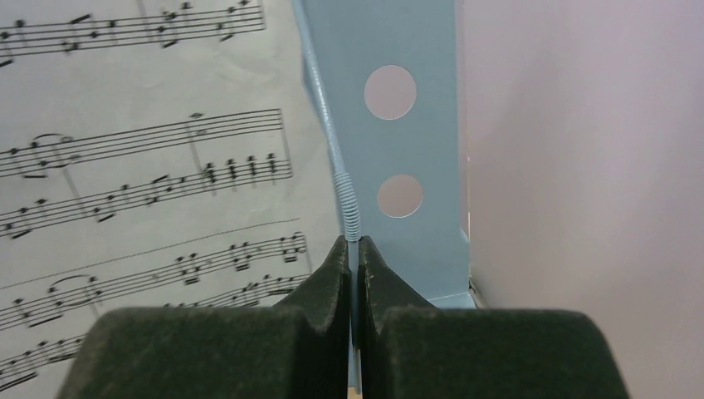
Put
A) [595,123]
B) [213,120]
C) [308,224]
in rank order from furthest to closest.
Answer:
[595,123] → [308,224] → [213,120]

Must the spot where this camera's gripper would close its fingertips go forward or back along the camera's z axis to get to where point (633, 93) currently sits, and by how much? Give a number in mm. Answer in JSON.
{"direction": "forward", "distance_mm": 132}

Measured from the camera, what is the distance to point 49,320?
5.16 inches

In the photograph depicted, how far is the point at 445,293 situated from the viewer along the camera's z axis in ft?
0.558

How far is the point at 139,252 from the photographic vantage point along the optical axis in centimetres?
13.5

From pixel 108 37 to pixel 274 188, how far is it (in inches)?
3.05

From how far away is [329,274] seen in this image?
0.100 meters

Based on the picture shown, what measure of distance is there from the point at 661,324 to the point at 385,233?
1.025 ft

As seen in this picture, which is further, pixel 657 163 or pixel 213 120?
pixel 657 163

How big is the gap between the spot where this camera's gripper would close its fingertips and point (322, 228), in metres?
0.022

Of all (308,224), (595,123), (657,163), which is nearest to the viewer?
(308,224)

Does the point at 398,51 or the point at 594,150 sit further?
the point at 594,150

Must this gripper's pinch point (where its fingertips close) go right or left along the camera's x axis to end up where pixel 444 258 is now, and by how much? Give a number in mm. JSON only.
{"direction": "right", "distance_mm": 41}

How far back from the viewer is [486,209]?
24.81 inches

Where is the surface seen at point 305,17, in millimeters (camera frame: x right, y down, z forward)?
(-18, -65, 125)

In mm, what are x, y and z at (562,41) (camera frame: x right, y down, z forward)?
(197, -158, 346)

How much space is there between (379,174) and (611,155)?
0.912ft

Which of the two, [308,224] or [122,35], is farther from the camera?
[308,224]

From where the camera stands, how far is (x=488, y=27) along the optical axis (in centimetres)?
48.1

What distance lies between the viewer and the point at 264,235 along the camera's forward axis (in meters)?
0.161

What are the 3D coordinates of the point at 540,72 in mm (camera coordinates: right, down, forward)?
(197, -144, 388)

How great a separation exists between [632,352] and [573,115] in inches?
9.62

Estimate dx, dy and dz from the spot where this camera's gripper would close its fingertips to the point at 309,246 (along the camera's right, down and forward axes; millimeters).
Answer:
(-21, 4, 16)

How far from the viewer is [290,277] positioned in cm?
16.8

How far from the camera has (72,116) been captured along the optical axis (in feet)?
0.382

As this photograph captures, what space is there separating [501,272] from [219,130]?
0.591 meters
